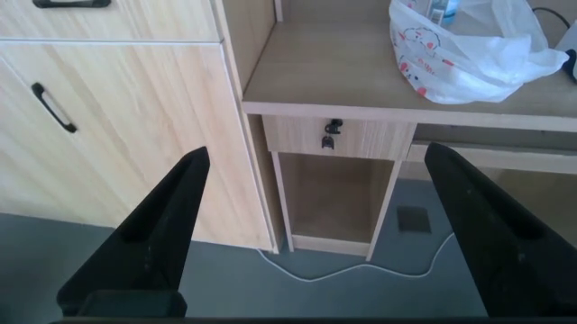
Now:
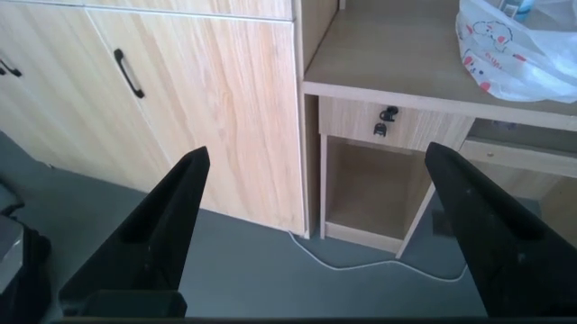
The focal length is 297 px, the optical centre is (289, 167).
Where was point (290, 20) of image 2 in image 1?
[218, 41]
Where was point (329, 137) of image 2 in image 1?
[280, 153]
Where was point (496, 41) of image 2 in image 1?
[426, 47]
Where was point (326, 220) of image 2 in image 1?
[292, 233]
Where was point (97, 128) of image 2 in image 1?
[31, 167]
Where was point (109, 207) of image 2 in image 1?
[59, 248]
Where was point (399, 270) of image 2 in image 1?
[371, 272]
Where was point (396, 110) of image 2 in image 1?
[340, 122]
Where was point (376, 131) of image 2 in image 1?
[324, 144]
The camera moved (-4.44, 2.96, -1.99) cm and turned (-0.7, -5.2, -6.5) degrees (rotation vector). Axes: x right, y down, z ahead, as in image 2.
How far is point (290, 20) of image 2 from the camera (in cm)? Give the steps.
Match in image 1: (218, 41)
Lens distortion: small
Without the rotation = (218, 41) rotated by (0.7, 5.2, 6.5) degrees = (260, 33)
Shift in x = 260 - 290 = -30 px
Pixels from centre = 260 - 289 = -29 px
Depth = (focal length × move right - pixels from centre × move ahead) / shift = (297 × (-4.44) - (-29) × (-1.99)) / (-30) = (-1318.68 - 57.71) / (-30) = -1376.39 / (-30) = 45.9 cm
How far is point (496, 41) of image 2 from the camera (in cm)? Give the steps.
Match in image 1: (426, 47)
Lens distortion: small
Without the rotation = (426, 47) rotated by (0.7, 5.2, 6.5) degrees = (475, 55)
Shift in x = 475 - 496 = -21 px
Pixels from centre = 475 - 289 = 186 px
Depth = (focal length × move right - pixels from centre × move ahead) / shift = (297 × (-4.44) - 186 × (-1.99)) / (-21) = (-1318.68 - (-370.14)) / (-21) = -948.54 / (-21) = 45.2 cm
